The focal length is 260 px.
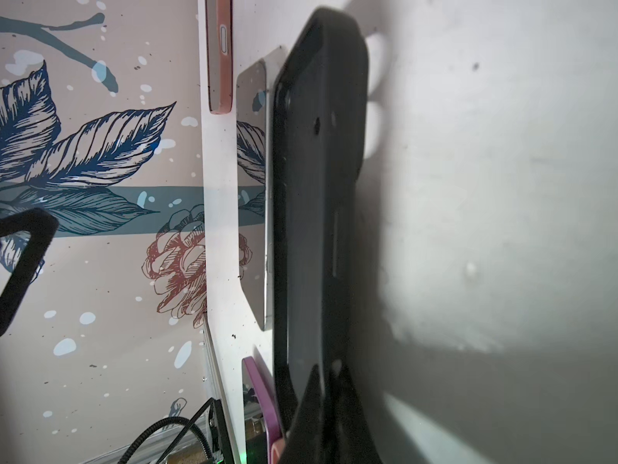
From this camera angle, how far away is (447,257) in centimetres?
5.7

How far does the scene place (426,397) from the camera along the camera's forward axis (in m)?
0.066

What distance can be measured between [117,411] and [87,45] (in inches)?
25.83

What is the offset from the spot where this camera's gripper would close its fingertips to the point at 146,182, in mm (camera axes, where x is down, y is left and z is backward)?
(-135, 302, -407)

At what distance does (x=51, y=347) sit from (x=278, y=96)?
651 millimetres

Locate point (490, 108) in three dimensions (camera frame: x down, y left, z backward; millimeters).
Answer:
(-22, -34, -46)

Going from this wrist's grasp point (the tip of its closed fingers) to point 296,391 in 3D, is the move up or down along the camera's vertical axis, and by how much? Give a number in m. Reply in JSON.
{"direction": "down", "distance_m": 0.027}

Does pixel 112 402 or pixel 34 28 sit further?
pixel 112 402

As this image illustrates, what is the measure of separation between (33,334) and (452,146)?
70.2 centimetres

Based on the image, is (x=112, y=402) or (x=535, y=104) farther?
(x=112, y=402)

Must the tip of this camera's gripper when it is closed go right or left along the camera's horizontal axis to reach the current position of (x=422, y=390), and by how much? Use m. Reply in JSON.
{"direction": "right", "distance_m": 0.023}

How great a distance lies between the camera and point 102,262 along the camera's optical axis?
1.674 feet

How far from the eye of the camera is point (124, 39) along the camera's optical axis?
0.434m

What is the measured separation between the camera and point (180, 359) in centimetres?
63.0

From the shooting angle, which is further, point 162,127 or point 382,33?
point 162,127

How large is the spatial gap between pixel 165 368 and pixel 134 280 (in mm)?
214

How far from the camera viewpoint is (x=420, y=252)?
64 mm

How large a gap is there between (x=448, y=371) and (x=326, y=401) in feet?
0.115

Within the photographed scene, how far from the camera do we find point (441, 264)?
0.193 ft

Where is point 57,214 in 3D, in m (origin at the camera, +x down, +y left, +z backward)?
(-0.027, 0.411, -0.464)

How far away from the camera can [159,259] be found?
1.800ft

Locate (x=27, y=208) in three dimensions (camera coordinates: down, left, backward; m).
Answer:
(-0.035, 0.440, -0.448)

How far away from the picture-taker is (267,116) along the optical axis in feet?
0.427

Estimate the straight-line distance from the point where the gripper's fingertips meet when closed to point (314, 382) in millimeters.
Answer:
15

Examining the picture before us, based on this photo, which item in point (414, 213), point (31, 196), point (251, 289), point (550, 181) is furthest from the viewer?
point (31, 196)

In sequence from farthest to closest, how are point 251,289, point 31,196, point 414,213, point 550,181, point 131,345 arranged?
point 131,345
point 31,196
point 251,289
point 414,213
point 550,181

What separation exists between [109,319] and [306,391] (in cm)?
61.3
